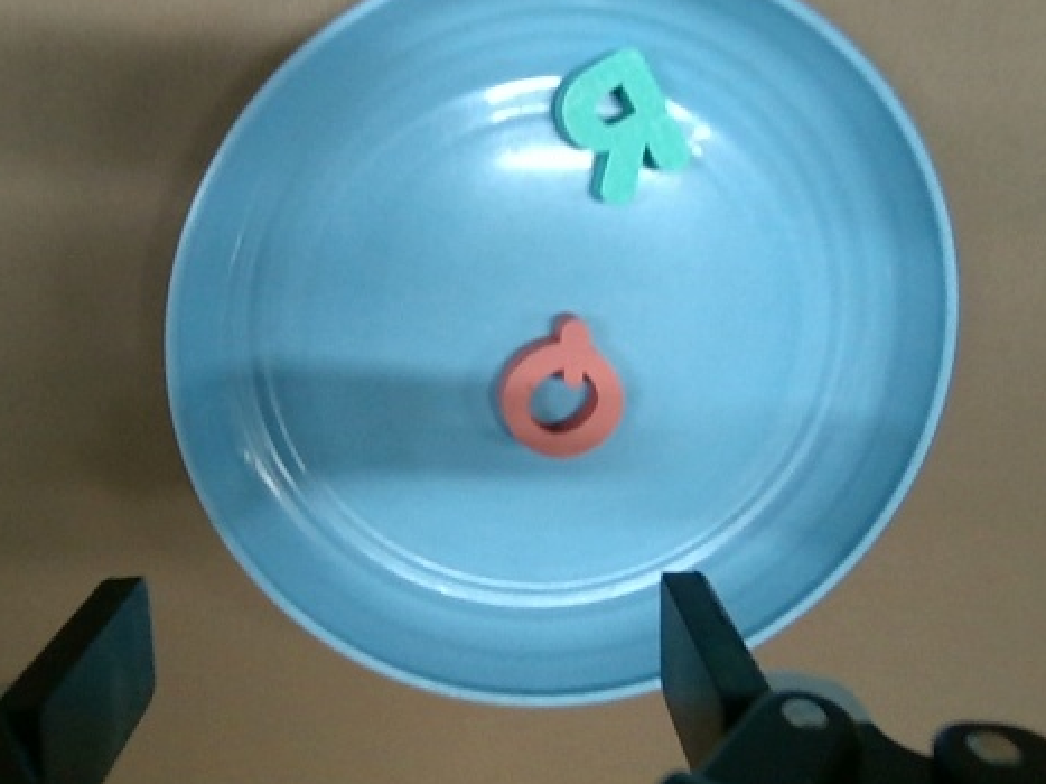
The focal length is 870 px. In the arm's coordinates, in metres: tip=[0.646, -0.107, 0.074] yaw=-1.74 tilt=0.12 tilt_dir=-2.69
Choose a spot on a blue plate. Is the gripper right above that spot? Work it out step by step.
Blue plate: pixel (303, 222)
Going straight down, the gripper lands at: (401, 436)
Error right in the picture ≈ -0.023 m
Error up in the picture ≈ 0.059 m
Picture right, in the arm's axes = (cos(yaw), sin(yaw)) = (cos(-1.74), sin(-1.74)) = (-0.168, -0.986)
Picture up, in the arm's axes = (-sin(yaw), cos(yaw)) = (0.986, -0.168)
Move = error right × picture right + error up × picture up = -0.023 × (-0.168, -0.986) + 0.059 × (0.986, -0.168) = (0.062, 0.013) m
Goal = tip + move = (0.646, -0.107) + (0.062, 0.013) = (0.708, -0.094) m
Length of the move = √(0.062² + 0.013²) = 0.063 m
Lined up (within 0.02 m)? 0.063 ≥ 0.02, so no
